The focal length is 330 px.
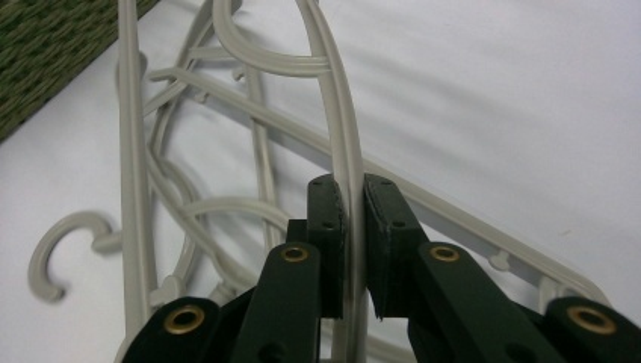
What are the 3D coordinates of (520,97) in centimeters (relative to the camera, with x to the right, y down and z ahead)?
(13.4, -5.6, 21.9)

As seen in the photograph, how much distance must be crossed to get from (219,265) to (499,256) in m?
0.166

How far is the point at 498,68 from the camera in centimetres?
23.1

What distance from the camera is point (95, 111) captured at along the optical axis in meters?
0.293

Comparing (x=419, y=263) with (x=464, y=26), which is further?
(x=464, y=26)

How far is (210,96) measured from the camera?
274 millimetres

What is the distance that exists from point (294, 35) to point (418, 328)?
266 mm

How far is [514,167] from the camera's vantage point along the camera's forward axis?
201 mm

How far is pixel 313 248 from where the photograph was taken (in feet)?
0.238

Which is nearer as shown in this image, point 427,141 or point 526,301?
point 526,301

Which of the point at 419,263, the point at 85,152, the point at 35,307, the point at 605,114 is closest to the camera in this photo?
the point at 419,263

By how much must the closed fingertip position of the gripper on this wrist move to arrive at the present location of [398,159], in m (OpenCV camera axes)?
(0.043, -0.021, 0.106)

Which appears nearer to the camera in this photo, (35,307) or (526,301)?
(526,301)

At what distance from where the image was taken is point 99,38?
314mm

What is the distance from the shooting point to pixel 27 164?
11.13 inches

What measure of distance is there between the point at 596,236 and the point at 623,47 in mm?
136

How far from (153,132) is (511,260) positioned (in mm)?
263

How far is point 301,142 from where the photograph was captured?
0.773 ft

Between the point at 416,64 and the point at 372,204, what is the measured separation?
191 mm

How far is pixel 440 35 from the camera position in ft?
0.826

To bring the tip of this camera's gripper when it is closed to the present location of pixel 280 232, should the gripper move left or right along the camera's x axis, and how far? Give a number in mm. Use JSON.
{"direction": "left", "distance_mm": 34}

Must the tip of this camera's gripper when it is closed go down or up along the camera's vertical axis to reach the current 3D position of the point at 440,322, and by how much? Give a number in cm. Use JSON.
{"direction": "down", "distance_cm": 1.8}

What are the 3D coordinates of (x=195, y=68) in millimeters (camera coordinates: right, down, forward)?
(-109, -99, 288)

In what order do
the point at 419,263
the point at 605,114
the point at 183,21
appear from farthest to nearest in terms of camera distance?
the point at 183,21, the point at 605,114, the point at 419,263

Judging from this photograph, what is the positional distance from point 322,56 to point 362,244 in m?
0.071

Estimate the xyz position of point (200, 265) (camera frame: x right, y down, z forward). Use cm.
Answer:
(-7.9, 5.5, 21.5)

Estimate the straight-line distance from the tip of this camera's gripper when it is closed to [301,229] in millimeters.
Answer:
30
